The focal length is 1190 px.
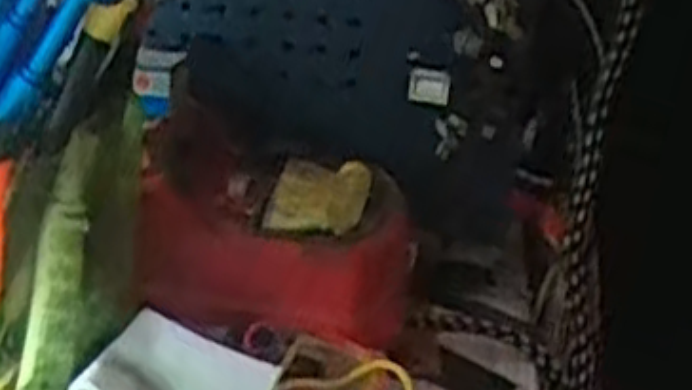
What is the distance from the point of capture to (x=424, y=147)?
0.452 m

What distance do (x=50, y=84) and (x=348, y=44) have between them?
0.566 feet

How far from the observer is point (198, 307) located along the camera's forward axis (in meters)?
0.375

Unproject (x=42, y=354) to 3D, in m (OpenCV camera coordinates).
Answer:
(-0.079, 0.042, 0.308)

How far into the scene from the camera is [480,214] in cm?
46.5

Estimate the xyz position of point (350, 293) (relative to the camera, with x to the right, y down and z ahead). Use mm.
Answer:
(1, 31, 377)

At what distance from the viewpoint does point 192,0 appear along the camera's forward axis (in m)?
0.445

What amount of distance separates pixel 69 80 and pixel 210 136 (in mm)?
155

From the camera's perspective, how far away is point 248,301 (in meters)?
0.371

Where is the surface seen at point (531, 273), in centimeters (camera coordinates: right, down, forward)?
(7.5, 3.1, 48.6)

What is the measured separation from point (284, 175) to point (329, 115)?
0.039 meters

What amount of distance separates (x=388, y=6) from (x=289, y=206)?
0.086 m

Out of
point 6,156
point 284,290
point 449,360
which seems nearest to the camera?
point 6,156

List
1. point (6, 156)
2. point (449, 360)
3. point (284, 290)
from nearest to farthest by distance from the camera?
point (6, 156) → point (284, 290) → point (449, 360)

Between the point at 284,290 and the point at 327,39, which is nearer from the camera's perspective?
the point at 284,290

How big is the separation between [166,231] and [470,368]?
0.408 feet

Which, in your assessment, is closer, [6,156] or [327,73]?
[6,156]

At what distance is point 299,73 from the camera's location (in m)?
0.446

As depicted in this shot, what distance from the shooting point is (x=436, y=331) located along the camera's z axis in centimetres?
42.9

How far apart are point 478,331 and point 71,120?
0.194 metres

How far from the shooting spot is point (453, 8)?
0.425 metres

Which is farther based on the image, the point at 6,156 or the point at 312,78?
the point at 312,78

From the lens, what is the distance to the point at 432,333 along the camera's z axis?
1.405ft
